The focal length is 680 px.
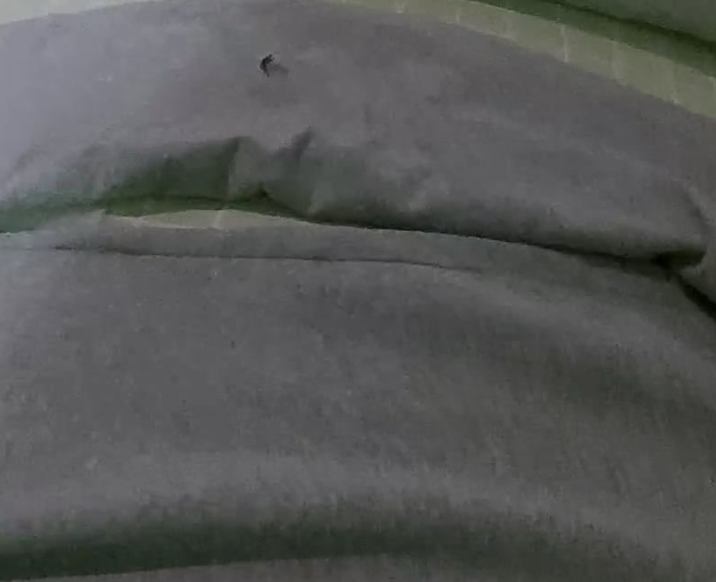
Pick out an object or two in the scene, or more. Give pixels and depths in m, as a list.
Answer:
- garment (353, 381): 0.232 m

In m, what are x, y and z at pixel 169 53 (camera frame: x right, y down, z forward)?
(-0.108, -0.147, 0.380)

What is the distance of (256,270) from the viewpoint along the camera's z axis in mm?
265

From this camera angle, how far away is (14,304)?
0.256 meters

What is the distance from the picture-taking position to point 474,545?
0.634 ft

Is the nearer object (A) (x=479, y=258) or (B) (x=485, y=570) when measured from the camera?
(B) (x=485, y=570)

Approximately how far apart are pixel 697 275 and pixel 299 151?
0.179 metres

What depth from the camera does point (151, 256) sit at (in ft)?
0.892

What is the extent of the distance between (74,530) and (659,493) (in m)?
0.193

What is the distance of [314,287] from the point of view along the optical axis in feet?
0.847

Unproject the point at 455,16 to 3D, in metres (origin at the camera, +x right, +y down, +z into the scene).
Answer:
(0.061, -0.182, 0.416)

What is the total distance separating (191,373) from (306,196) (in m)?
0.098

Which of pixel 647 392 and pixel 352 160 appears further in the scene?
pixel 352 160

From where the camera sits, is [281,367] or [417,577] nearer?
[417,577]

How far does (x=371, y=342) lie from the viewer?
0.242 m

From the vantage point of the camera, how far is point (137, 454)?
0.212m

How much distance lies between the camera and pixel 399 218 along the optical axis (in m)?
0.285

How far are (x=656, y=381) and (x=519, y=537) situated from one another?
0.083 m
